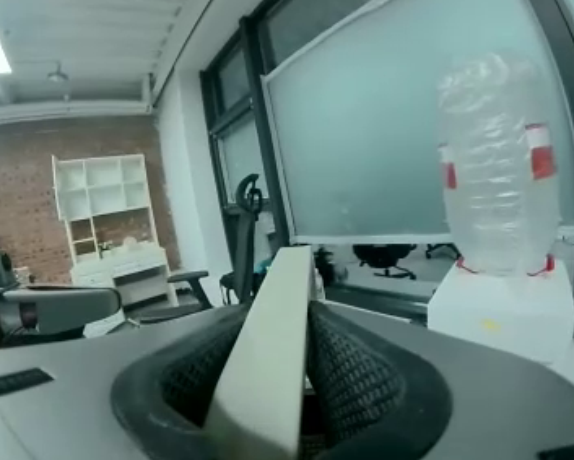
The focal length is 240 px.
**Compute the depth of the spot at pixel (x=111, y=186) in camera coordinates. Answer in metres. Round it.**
2.43

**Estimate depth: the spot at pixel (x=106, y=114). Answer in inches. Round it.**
92

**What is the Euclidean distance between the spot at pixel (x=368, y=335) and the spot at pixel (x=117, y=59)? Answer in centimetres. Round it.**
307

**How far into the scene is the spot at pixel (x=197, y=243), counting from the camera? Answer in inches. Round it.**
97

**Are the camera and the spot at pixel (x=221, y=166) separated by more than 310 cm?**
no

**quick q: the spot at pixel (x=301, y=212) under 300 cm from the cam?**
yes

